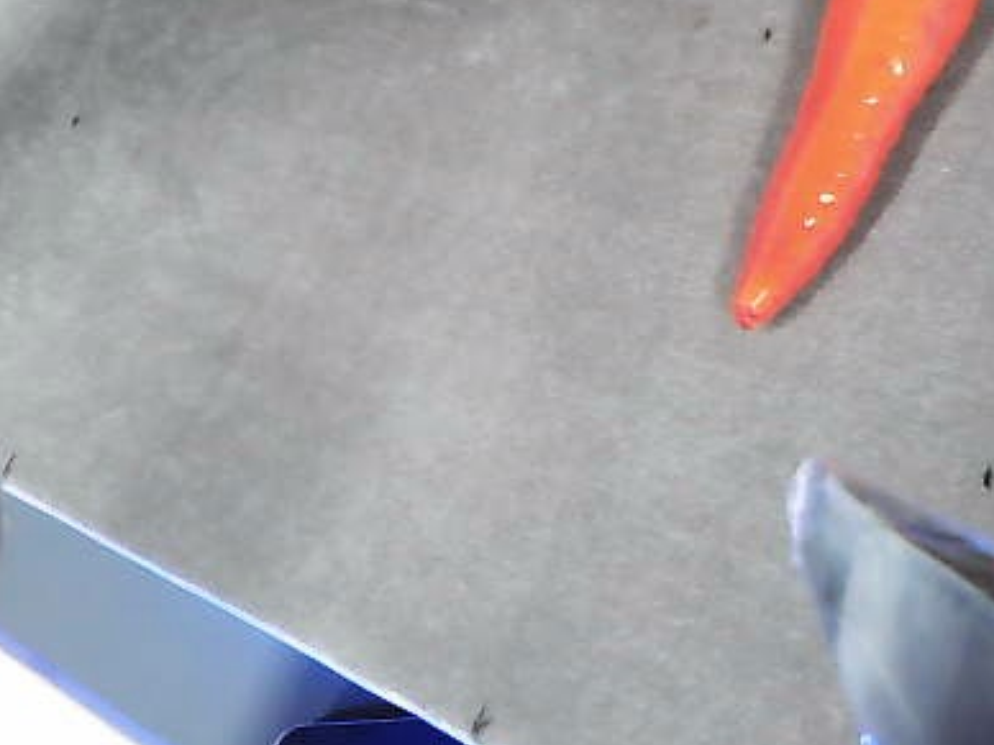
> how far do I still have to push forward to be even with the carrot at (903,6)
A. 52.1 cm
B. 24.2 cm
B.
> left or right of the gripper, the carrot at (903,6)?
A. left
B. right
B.
